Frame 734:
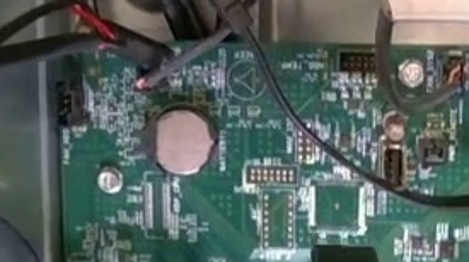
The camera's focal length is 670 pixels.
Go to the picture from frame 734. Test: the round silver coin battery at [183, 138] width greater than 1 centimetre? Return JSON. {"estimate": true}
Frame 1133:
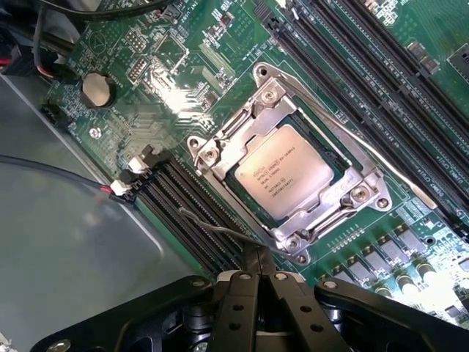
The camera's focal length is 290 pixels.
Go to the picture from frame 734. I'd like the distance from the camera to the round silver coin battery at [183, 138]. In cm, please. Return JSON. {"estimate_cm": 21.0}
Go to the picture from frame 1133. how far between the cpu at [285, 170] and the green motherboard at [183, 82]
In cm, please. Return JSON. {"estimate_cm": 7.8}
